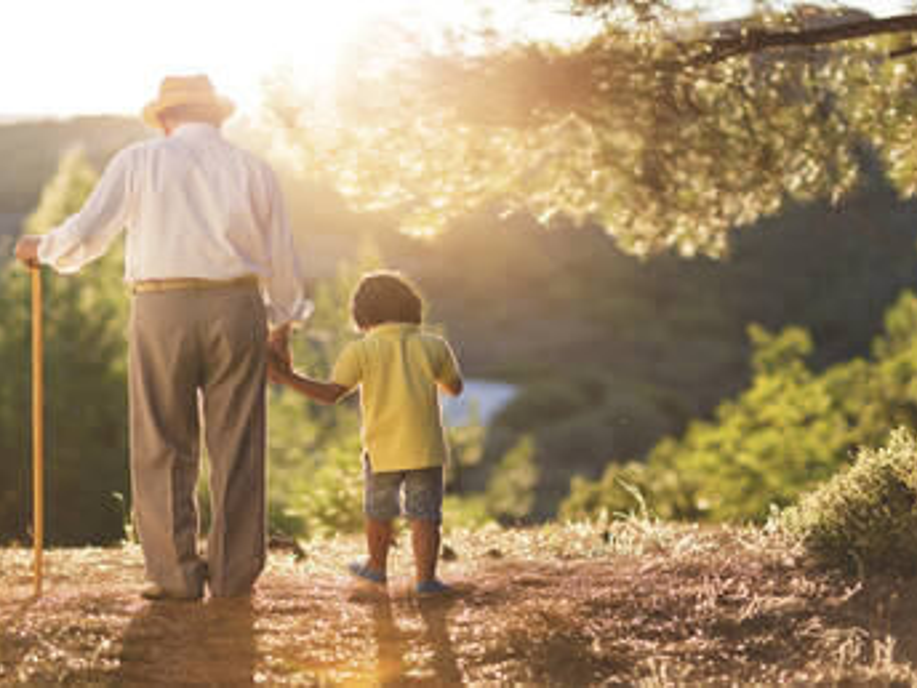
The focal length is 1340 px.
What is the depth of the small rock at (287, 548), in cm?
678.5
